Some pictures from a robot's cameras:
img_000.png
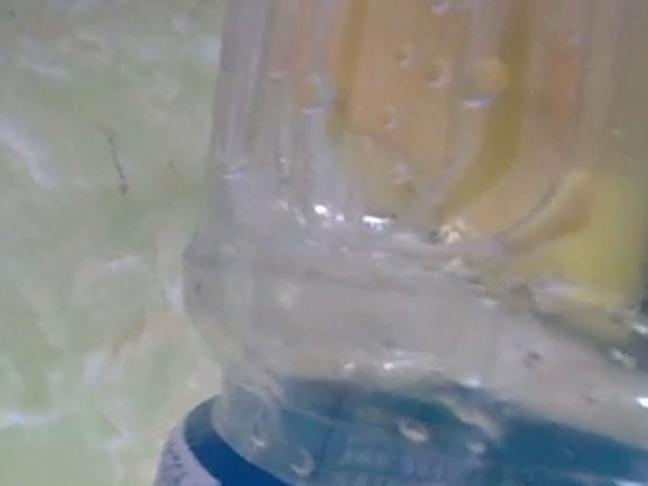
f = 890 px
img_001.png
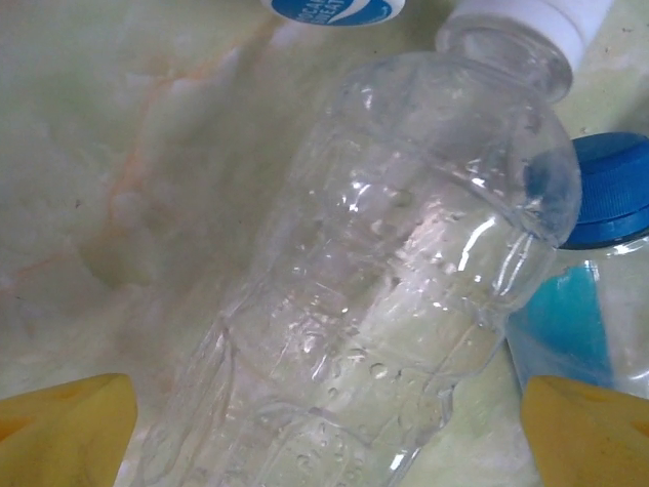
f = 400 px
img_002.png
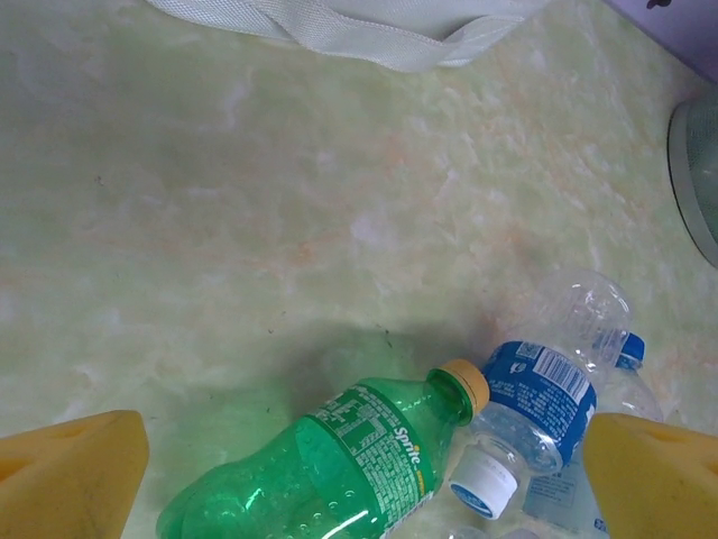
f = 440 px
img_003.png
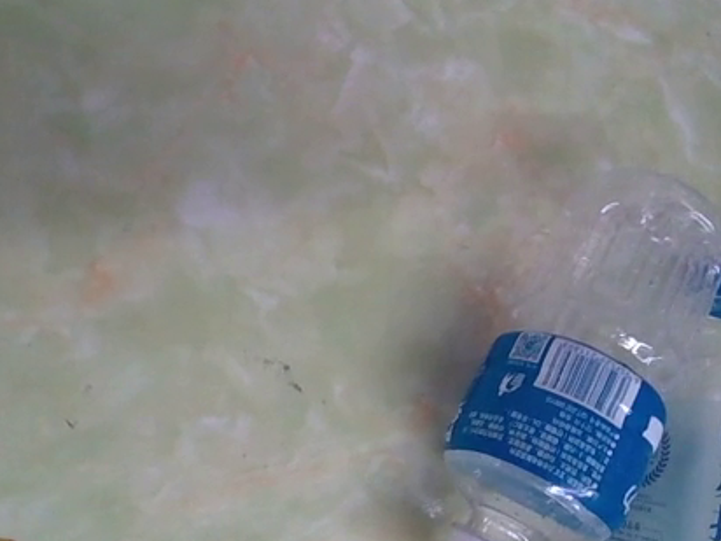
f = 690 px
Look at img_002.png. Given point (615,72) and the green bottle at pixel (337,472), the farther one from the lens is point (615,72).
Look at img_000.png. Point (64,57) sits 0.354 meters from the camera.
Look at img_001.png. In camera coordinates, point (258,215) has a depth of 0.121 meters.
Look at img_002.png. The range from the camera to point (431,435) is 0.195 meters.
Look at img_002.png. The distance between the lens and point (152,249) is 0.199 meters.
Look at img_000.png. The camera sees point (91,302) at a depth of 0.320 meters.
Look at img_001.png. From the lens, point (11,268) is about 0.110 meters away.
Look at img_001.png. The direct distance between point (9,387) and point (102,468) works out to 0.056 meters.
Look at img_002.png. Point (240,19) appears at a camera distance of 0.222 meters.
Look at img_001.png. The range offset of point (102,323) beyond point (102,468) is 0.034 meters.
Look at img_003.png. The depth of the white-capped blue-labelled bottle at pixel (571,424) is 0.203 meters.
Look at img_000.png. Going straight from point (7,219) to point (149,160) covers 0.065 meters.
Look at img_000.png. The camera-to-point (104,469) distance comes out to 0.298 meters.
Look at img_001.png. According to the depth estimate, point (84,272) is 0.114 meters from the camera.
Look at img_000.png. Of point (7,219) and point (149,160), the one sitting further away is point (149,160).
